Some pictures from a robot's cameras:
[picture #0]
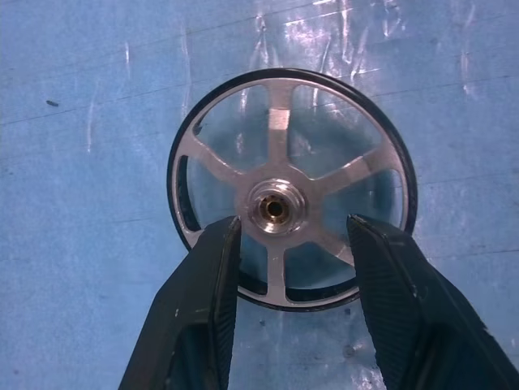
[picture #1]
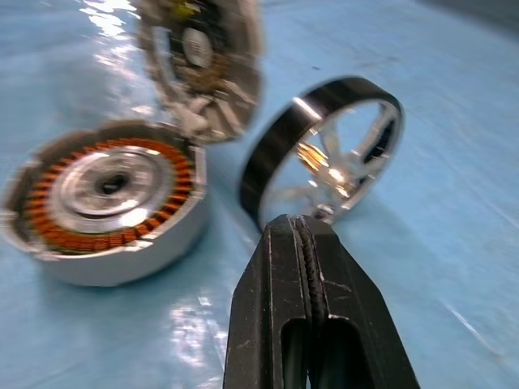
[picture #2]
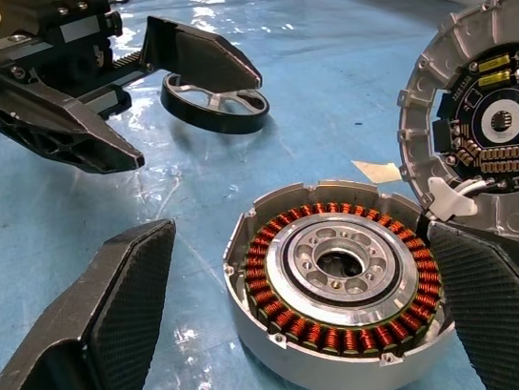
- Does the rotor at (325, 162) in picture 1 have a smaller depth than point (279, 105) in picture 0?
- Nope
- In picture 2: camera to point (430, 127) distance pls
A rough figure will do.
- Approximately 15 cm
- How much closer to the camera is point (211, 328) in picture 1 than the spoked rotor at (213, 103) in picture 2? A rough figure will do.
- 14 cm
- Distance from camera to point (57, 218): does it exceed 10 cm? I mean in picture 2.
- Yep
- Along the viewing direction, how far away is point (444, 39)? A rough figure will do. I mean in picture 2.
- Approximately 13 cm
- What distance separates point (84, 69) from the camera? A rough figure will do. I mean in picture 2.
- Approximately 19 cm
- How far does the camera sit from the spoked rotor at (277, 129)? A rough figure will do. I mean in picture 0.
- Approximately 11 cm
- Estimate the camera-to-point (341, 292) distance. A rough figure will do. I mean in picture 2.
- Approximately 14 cm
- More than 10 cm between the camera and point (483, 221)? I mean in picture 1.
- Yep
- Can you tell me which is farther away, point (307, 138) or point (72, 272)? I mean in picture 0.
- Point (72, 272)
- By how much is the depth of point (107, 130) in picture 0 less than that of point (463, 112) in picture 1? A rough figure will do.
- 12 cm
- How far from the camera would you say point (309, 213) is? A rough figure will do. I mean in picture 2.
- Approximately 17 cm
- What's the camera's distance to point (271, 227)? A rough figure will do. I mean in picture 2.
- Approximately 16 cm
